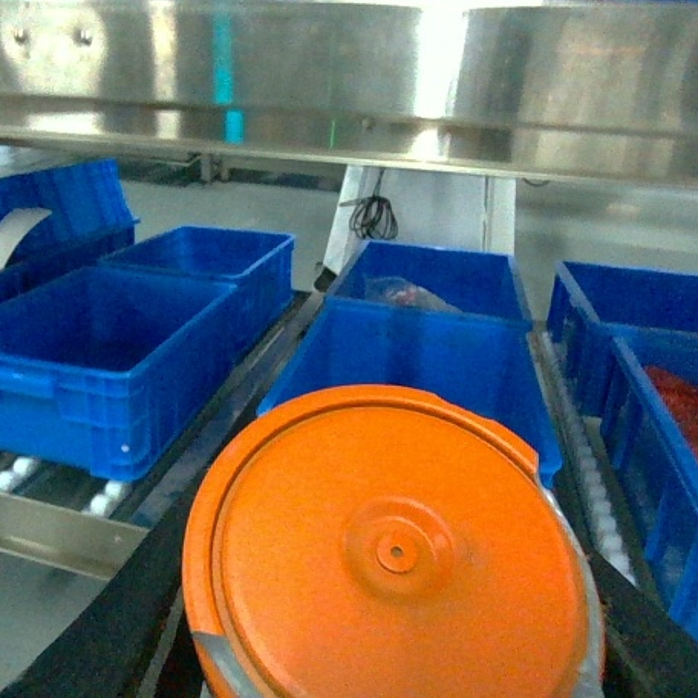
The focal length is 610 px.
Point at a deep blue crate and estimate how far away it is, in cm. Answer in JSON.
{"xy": [470, 360], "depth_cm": 105.0}
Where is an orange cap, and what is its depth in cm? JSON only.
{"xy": [378, 551], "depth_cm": 6.6}
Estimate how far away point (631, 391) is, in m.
0.871
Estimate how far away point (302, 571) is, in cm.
6.6
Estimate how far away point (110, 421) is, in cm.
81.5
